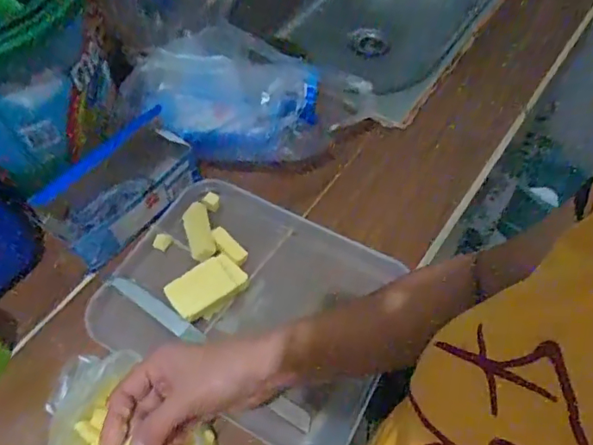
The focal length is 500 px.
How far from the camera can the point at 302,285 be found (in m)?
0.567

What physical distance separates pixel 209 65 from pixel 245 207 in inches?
6.72

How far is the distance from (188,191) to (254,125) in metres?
0.116

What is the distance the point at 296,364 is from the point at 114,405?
14.0 cm

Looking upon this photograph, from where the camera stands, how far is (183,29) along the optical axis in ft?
2.175

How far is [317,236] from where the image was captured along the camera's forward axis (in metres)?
0.588

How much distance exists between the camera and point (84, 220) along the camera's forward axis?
1.860 ft

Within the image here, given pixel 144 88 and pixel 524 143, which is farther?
pixel 524 143

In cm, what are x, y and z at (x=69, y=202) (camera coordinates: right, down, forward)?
(-24.7, -2.1, 55.8)

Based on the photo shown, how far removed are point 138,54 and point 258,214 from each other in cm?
29.6

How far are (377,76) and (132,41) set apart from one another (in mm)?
640

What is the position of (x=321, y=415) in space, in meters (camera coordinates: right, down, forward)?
(0.024, 0.189, 0.481)

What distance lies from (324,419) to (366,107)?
1.518 ft

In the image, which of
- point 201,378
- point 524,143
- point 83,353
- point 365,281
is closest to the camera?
point 201,378

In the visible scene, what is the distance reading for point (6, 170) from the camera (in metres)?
0.539

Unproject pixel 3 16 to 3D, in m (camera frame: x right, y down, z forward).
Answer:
(-0.289, -0.202, 0.522)

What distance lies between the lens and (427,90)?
731 mm

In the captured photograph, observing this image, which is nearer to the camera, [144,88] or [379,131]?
[144,88]

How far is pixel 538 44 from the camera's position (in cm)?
71.8

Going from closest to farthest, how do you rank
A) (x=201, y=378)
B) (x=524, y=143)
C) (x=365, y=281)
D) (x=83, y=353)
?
(x=201, y=378), (x=83, y=353), (x=365, y=281), (x=524, y=143)

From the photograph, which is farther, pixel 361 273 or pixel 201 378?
pixel 361 273

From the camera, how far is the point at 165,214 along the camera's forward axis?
605 millimetres

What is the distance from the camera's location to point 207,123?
2.004ft
